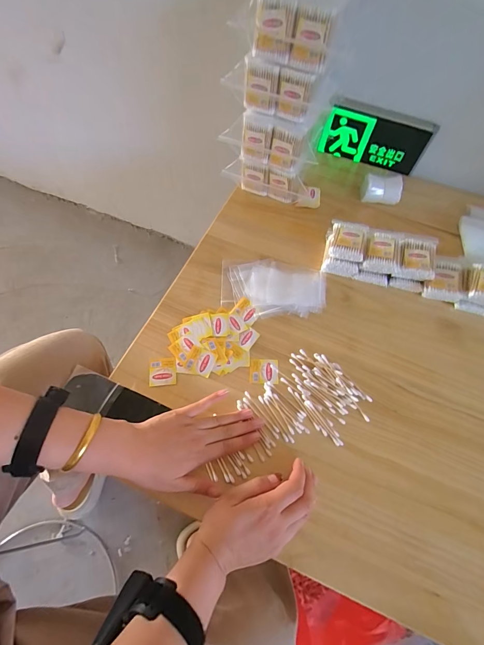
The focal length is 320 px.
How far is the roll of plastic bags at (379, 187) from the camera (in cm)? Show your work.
Edge pixels: (360, 189), (403, 189)
Physical size ≈ 8.9 cm
Apparent size = 403 − 360 = 43 px
Distance from the camera = focal length × physical size / apparent size = 320 × 8.9 / 43 = 66.2 cm
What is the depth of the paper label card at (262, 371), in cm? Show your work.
Edge pixels: (249, 371), (278, 371)
Physical size ≈ 4.5 cm
Apparent size = 278 − 249 = 29 px
Distance from the camera = focal length × physical size / apparent size = 320 × 4.5 / 29 = 49.7 cm
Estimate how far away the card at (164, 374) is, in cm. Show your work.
Edge pixels: (162, 358), (162, 386)
Physical size ≈ 4.2 cm
Apparent size = 386 − 358 = 28 px
Distance from the camera = focal length × physical size / apparent size = 320 × 4.2 / 28 = 48.0 cm
